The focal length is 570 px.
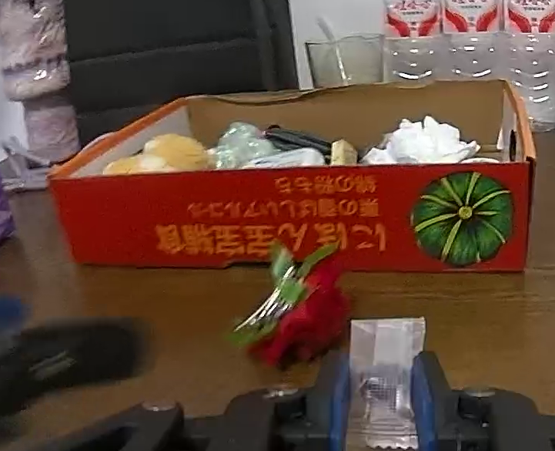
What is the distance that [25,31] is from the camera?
64.5 centimetres

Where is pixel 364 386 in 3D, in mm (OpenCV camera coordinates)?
(20, 38, 132)

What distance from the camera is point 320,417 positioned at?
0.328ft

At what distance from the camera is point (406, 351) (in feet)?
0.45

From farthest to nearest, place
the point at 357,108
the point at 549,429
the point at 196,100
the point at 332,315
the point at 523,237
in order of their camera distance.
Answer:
the point at 196,100, the point at 357,108, the point at 523,237, the point at 332,315, the point at 549,429

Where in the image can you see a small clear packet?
[388, 338]

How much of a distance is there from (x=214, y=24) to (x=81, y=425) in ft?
1.41

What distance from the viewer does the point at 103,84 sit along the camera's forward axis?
636 mm

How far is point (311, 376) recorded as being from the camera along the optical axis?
26.7 centimetres

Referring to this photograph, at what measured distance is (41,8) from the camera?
63.9cm

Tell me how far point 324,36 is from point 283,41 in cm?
5.2

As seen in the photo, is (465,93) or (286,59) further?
(286,59)

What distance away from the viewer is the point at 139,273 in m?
0.39

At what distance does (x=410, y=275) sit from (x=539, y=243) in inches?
3.64

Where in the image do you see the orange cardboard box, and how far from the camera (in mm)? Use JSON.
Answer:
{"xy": [302, 227], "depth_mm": 342}

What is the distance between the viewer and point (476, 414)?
0.318 ft

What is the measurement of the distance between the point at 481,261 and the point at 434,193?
52 millimetres

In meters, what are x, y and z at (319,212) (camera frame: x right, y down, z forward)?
(0.024, -0.008, 0.334)

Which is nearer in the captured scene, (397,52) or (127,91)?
(397,52)
